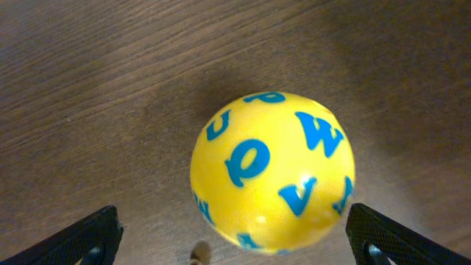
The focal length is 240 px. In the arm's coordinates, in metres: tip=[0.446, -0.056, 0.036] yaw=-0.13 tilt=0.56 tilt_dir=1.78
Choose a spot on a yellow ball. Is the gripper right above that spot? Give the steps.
Yellow ball: at (272, 177)
Going straight down, the gripper lands at: (234, 217)
Error right in the picture ≈ 0.016 m
Error up in the picture ≈ 0.018 m
Picture right, in the arm's axes = (cos(yaw), sin(yaw)) = (cos(-0.13), sin(-0.13)) = (0.992, -0.130)
Picture up, in the arm's axes = (-sin(yaw), cos(yaw)) = (0.130, 0.992)
Move = error right × picture right + error up × picture up = 0.016 × (0.992, -0.130) + 0.018 × (0.130, 0.992) = (0.018, 0.016) m
Target = tip + move = (0.446, -0.056) + (0.018, 0.016) = (0.464, -0.040) m
Distance to move = √(0.018² + 0.016²) = 0.024 m
Lined up (within 0.02 m)? 0.024 ≥ 0.02, so no
